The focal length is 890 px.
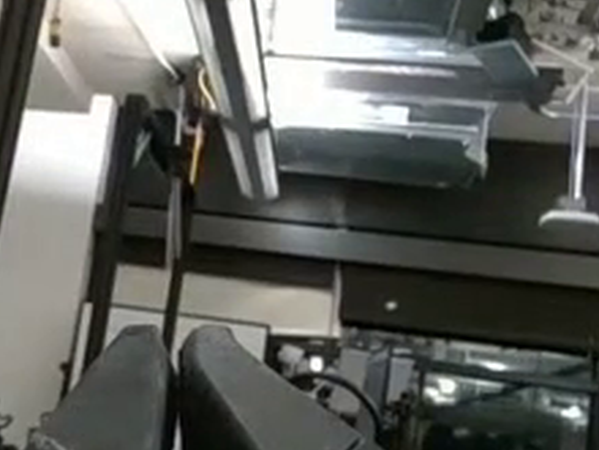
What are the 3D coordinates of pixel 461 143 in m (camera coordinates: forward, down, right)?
(4.881, -0.425, 0.800)

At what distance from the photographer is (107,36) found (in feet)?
13.861

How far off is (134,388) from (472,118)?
4.777 metres

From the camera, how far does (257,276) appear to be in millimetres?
5105

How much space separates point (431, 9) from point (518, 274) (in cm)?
186.2

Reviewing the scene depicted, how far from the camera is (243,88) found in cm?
386.6

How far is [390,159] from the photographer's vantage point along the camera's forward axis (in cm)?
498.4

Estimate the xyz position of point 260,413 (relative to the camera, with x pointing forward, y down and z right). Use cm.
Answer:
(8.2, 1.7, -0.4)

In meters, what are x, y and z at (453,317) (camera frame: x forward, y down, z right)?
(5.048, 0.497, 0.785)

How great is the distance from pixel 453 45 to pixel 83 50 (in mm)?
1753

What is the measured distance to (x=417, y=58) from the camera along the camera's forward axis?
13.497ft

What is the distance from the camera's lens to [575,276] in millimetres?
5077

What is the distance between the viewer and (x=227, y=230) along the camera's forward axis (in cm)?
514.3

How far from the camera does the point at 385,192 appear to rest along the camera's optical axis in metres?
5.195

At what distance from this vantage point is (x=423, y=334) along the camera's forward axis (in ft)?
16.494
